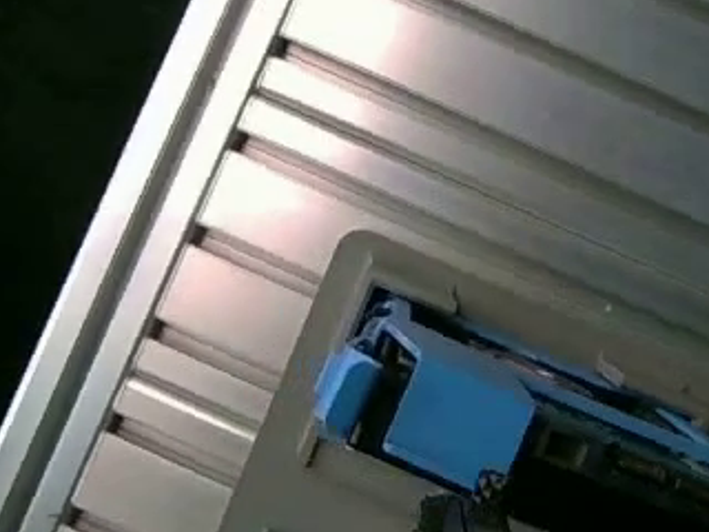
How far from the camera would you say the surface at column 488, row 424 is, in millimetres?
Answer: 181 millimetres
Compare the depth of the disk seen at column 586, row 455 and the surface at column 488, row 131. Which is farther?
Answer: The surface at column 488, row 131
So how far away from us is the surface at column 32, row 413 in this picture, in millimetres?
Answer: 349 millimetres
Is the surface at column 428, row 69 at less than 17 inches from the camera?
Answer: Yes
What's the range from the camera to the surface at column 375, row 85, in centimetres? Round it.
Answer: 34 centimetres
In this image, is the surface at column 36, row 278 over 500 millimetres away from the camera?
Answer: Yes
